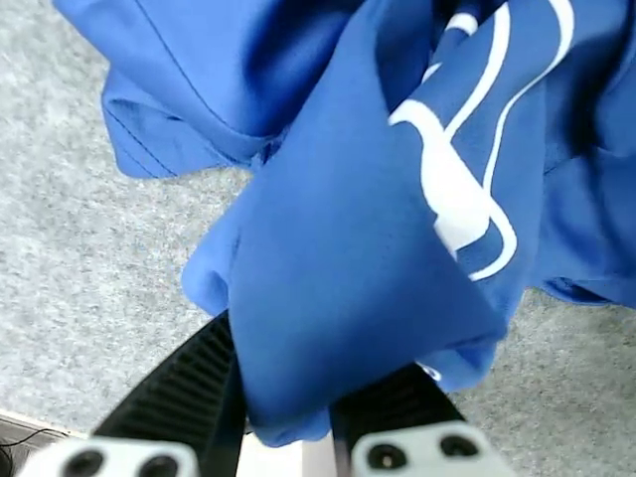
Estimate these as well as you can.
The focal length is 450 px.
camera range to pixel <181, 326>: 0.191 m.
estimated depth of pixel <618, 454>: 0.245 m.
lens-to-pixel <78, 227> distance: 0.169 m.
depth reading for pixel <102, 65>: 0.143 m.
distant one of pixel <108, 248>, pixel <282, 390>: Pixel <108, 248>.
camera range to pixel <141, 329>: 0.192 m.
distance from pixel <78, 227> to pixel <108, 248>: 0.013 m.
